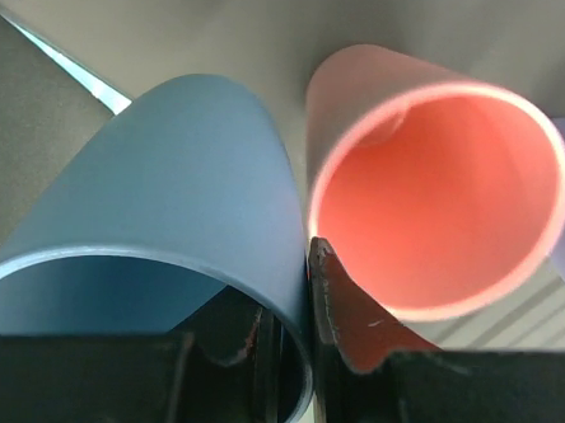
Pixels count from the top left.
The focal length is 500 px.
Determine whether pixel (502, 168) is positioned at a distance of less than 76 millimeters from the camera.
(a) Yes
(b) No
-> (b) No
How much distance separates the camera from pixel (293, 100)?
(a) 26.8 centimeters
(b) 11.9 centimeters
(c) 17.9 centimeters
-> (a) 26.8 centimeters
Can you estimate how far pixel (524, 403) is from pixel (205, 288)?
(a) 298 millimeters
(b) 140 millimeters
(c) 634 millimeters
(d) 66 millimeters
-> (b) 140 millimeters
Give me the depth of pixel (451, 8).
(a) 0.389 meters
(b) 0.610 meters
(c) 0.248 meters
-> (c) 0.248 meters
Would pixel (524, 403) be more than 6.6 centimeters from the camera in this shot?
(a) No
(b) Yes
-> (a) No
